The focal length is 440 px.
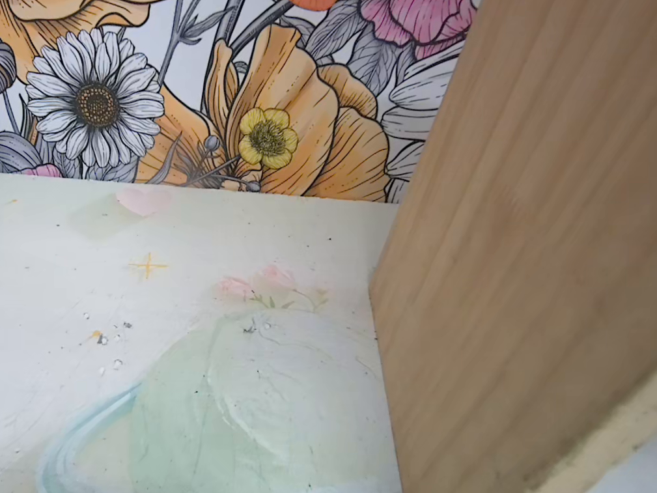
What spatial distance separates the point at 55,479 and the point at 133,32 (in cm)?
34.2

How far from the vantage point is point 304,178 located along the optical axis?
48.1cm

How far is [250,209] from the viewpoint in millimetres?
414

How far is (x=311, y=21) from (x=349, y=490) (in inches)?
13.60

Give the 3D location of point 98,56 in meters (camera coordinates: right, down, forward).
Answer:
(-0.205, -0.161, 0.368)

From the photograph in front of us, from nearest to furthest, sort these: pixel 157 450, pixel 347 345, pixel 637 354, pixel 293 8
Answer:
pixel 637 354, pixel 157 450, pixel 347 345, pixel 293 8

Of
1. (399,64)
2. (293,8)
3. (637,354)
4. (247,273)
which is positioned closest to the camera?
(637,354)

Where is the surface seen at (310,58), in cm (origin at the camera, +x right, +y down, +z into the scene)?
(-2.2, -15.5, 42.0)

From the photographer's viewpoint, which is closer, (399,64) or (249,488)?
(249,488)

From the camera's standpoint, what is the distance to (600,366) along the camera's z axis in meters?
0.139

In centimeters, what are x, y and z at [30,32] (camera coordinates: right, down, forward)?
(-25.7, -17.8, 34.3)

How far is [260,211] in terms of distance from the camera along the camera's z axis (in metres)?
0.415

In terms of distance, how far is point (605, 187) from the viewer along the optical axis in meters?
0.152

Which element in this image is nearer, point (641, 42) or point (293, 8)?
point (641, 42)

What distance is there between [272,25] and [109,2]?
14.0 cm

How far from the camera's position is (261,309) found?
0.308m

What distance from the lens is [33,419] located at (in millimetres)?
192

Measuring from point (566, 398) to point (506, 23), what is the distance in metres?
0.156

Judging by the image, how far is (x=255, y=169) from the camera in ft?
1.521

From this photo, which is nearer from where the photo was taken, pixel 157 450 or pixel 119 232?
pixel 157 450

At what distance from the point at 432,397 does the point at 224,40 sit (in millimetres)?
321

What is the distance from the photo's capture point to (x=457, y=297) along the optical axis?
8.60 inches

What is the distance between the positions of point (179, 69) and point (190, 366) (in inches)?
10.49
